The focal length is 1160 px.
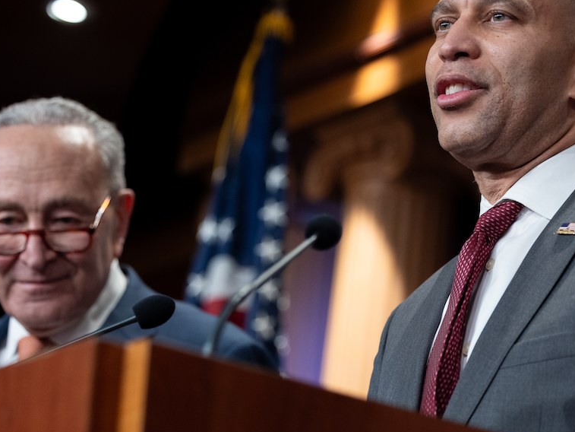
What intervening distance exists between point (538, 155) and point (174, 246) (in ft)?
26.2

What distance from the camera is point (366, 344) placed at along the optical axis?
5.50m

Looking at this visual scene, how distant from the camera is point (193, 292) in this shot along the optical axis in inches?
211

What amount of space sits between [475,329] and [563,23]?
61cm

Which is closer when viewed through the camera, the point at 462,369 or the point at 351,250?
the point at 462,369

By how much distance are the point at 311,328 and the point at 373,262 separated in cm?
103

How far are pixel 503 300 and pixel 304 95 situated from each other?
14.9 ft

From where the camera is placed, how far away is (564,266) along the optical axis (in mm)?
1643

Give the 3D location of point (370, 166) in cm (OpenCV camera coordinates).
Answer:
(42, -25, 588)

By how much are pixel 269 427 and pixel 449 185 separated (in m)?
5.03

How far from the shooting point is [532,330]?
1.59 m

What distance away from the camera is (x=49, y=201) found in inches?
111

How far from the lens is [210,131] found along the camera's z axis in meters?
6.69

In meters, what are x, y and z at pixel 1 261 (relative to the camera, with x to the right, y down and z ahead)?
(-0.70, 0.11, 2.81)

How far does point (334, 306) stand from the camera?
5737mm

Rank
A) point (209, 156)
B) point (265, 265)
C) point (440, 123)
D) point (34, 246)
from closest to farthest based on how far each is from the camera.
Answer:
point (440, 123) → point (34, 246) → point (265, 265) → point (209, 156)

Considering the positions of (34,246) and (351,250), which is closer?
(34,246)

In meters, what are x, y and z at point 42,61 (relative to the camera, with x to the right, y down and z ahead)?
(-1.42, -0.90, 6.69)

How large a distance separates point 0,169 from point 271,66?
2.86 meters

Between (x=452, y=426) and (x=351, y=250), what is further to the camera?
(x=351, y=250)

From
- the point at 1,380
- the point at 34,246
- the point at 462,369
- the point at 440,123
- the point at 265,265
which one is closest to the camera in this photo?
the point at 1,380

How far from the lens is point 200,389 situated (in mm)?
972

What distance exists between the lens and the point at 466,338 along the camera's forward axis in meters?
1.74
